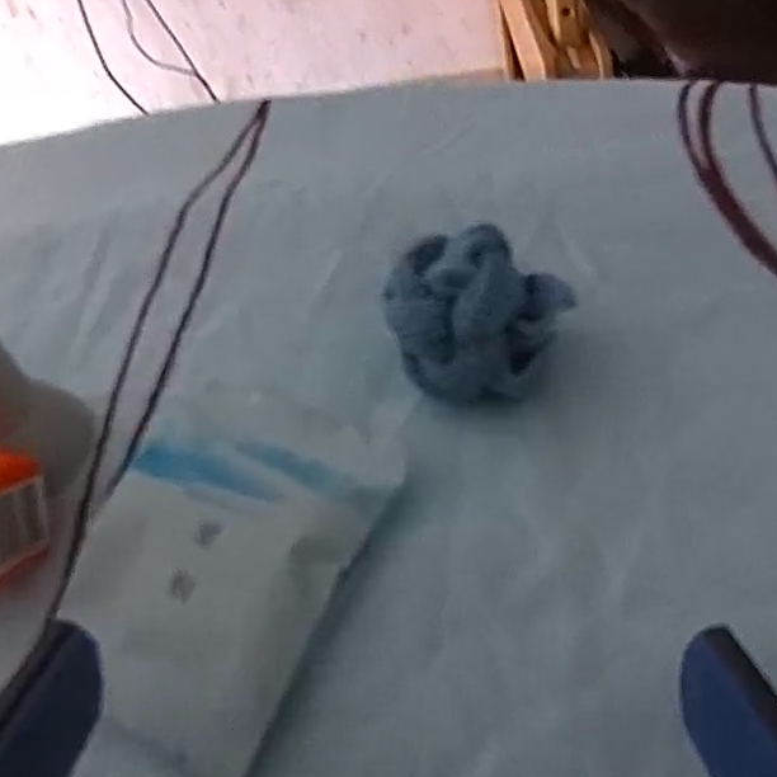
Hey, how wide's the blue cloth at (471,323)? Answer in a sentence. The blue cloth at (471,323) measures 0.036 m across.
